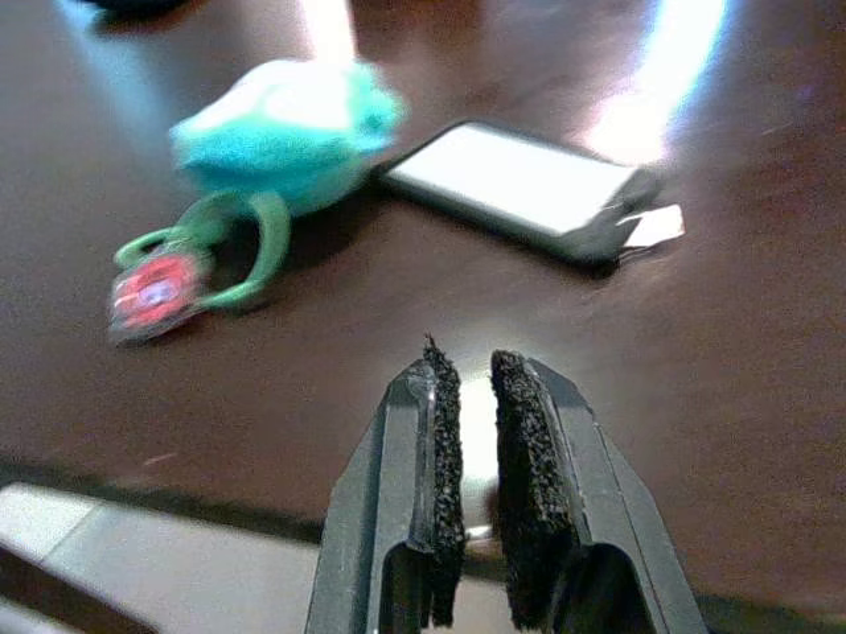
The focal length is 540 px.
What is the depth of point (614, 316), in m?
0.153
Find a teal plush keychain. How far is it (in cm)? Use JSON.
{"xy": [283, 145], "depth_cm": 17.5}
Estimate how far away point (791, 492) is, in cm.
11.2
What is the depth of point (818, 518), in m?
0.107
